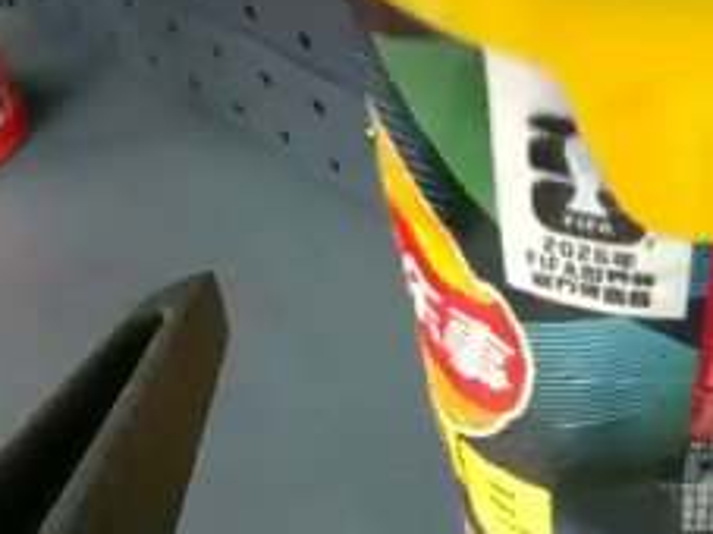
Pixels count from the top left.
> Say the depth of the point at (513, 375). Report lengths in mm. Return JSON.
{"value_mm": 103}
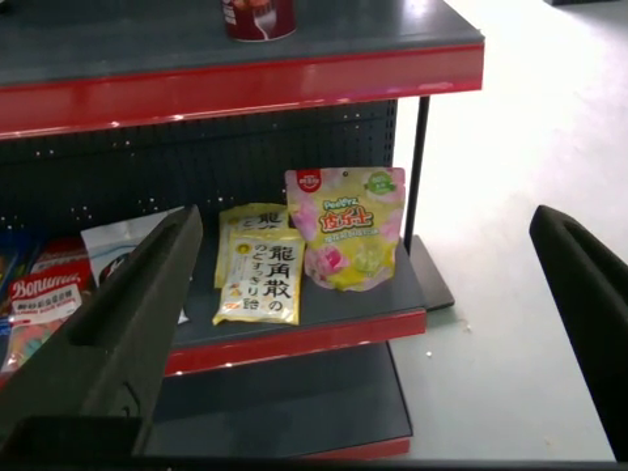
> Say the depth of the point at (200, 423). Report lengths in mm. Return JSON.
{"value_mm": 986}
